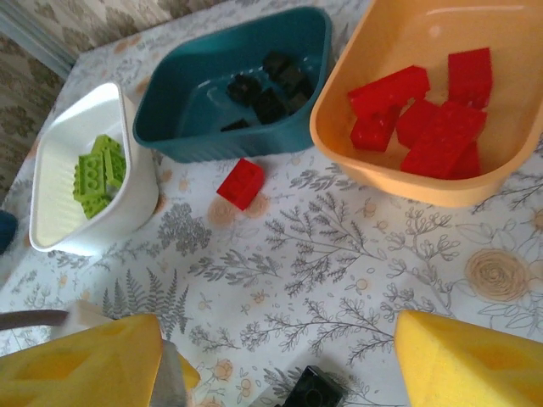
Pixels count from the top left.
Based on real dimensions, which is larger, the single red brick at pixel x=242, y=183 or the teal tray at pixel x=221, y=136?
teal tray
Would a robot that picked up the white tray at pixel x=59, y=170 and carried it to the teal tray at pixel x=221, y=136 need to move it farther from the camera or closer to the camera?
closer
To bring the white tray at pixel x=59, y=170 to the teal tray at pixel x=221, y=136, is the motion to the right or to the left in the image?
right
